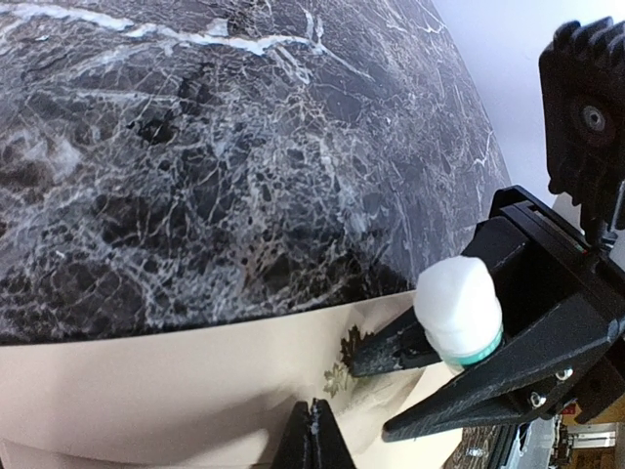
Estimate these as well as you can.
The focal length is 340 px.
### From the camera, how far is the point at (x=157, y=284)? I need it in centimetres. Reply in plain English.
The z-distance from the camera to the point at (x=157, y=284) is 7.7 centimetres.

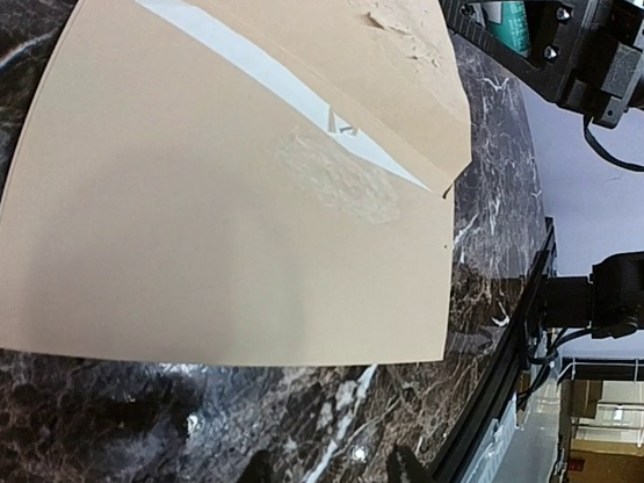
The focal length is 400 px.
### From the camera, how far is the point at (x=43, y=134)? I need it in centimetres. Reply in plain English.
The z-distance from the camera to the point at (x=43, y=134) is 7.4 centimetres.

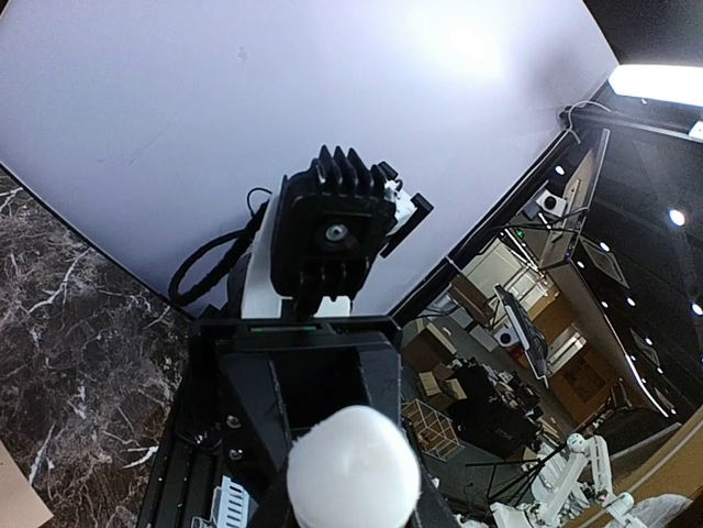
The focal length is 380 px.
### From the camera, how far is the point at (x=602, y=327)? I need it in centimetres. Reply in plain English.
The z-distance from the camera to the point at (x=602, y=327) is 494.7 centimetres.

